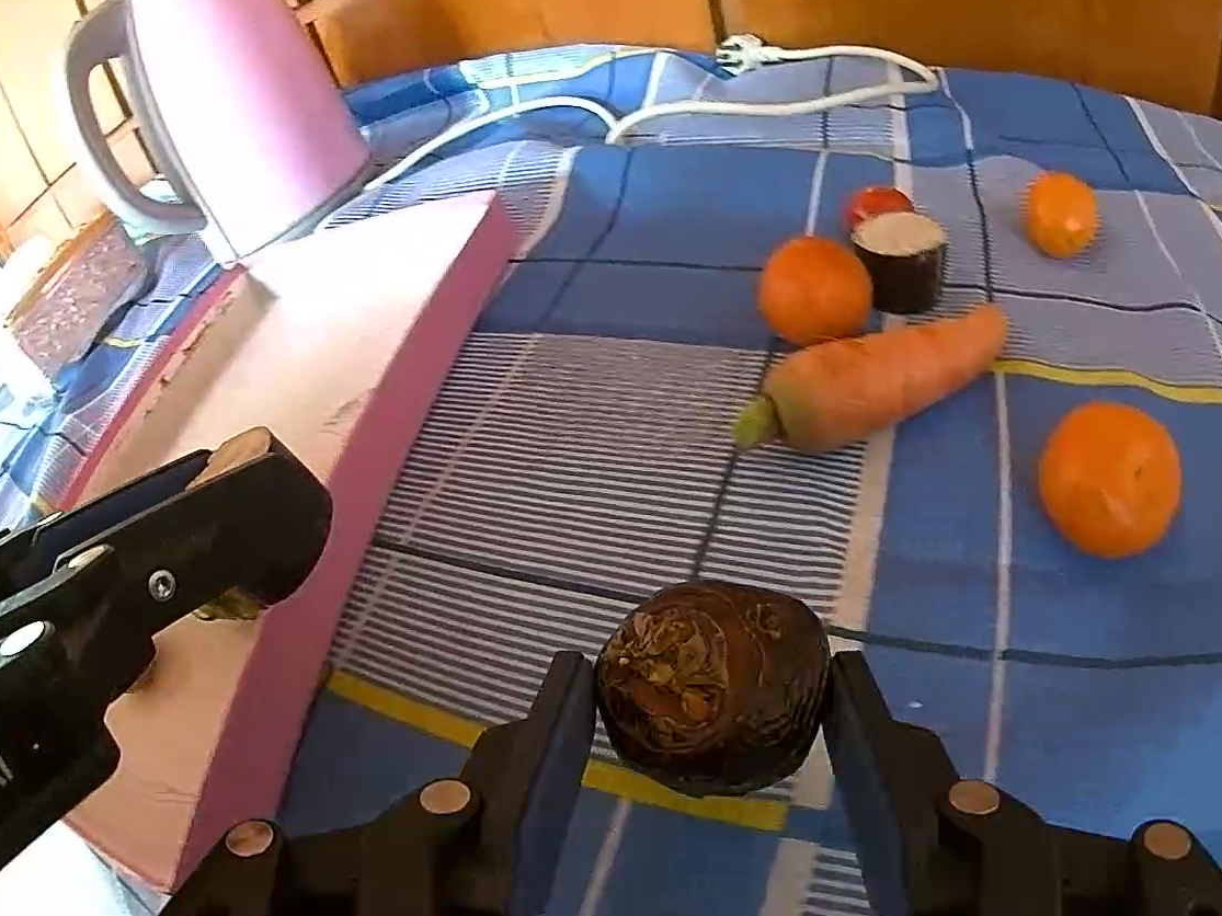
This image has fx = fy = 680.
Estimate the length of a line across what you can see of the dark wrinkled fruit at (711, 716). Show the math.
True span ≈ 3.8 cm
Edges: (708, 795), (717, 581)
Span in pixels = √((717 − 708)² + (795 − 581)²) = 214 px
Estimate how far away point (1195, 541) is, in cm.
14.9
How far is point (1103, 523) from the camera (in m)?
0.14
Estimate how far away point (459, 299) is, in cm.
24.2
